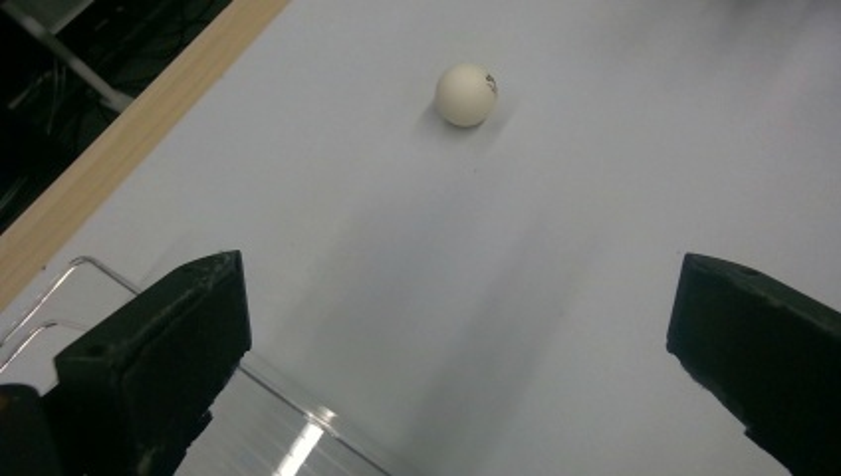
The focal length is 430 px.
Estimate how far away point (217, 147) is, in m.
0.34
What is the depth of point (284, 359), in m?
0.26
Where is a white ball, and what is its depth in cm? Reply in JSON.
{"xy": [465, 92], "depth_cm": 27.1}
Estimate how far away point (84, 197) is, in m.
0.37
